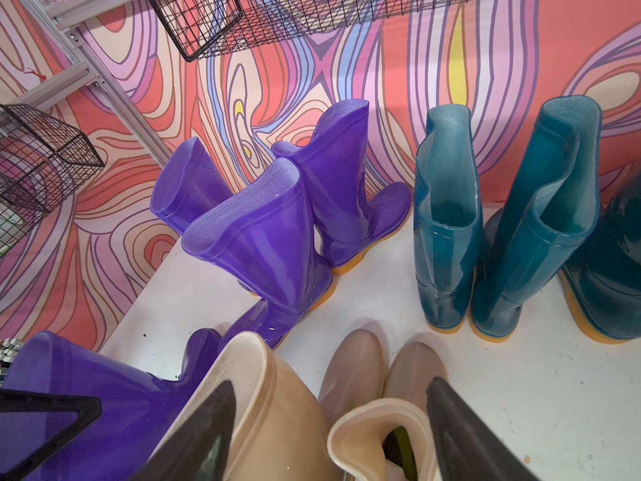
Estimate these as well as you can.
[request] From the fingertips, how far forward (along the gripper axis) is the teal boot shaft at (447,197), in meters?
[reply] roughly 0.162 meters
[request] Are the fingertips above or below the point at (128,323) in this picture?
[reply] below
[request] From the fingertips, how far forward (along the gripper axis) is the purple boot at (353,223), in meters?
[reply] roughly 0.357 meters
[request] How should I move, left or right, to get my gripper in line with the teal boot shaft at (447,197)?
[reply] right
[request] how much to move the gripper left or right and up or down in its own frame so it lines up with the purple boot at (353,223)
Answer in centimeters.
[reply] right by 2.9 centimeters; down by 9.0 centimeters
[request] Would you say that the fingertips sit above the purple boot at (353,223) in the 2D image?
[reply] no
